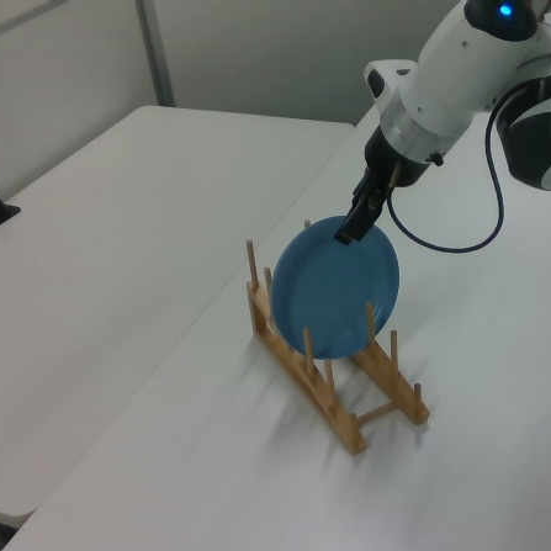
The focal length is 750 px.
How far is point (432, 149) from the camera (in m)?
0.80
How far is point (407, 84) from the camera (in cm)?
77.9
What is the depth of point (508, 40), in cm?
69.0
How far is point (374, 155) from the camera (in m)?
0.85
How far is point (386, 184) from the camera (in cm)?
86.5
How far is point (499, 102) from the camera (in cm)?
77.4
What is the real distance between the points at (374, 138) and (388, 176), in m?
0.05
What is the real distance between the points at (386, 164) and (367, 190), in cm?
4.6
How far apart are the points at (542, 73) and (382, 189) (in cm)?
21.9
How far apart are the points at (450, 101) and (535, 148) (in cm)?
9.5
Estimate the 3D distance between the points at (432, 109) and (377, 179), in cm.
12.6
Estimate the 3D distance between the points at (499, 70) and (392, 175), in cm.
18.4
